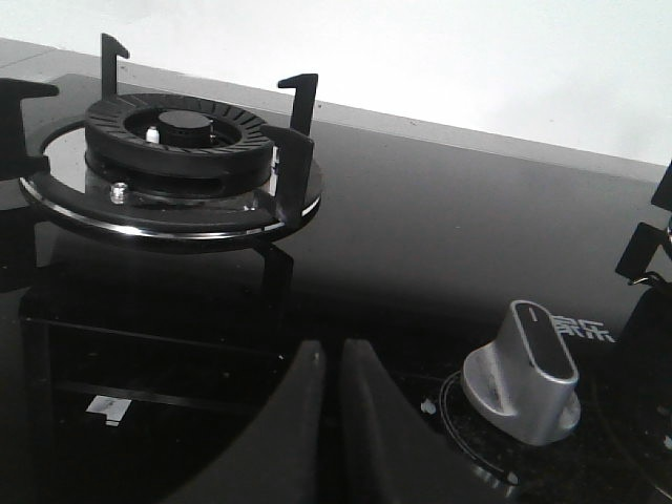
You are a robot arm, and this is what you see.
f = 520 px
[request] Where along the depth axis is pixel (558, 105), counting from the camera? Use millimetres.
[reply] roughly 578 millimetres
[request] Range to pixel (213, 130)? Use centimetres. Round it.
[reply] roughly 35 centimetres
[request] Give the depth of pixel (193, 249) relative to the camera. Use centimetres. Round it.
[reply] roughly 26 centimetres
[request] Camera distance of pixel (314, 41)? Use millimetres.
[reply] roughly 551 millimetres
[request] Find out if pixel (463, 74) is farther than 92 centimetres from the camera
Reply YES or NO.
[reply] NO
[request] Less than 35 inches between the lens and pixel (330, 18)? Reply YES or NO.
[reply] YES
